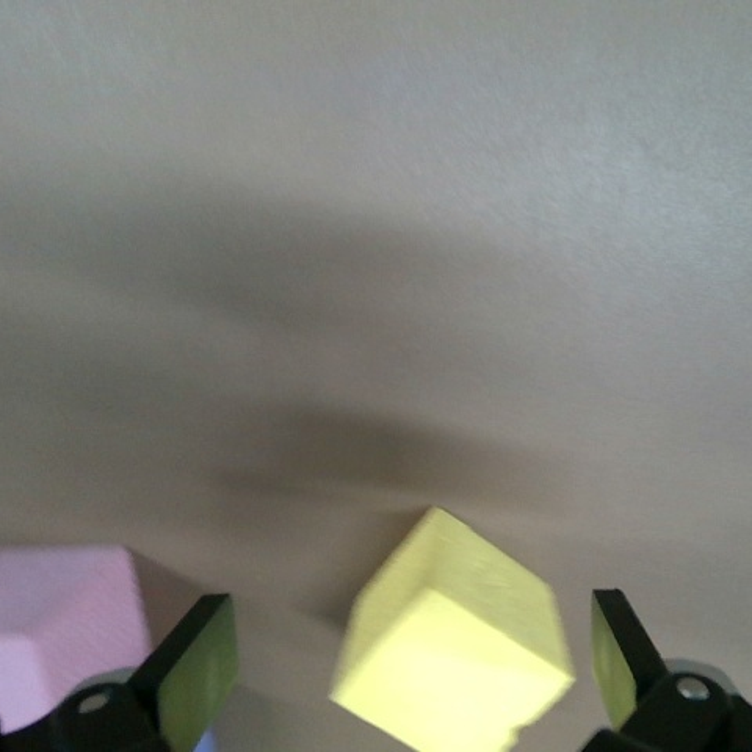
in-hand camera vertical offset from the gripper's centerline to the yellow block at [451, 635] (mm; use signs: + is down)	32
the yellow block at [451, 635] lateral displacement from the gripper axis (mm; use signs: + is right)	10
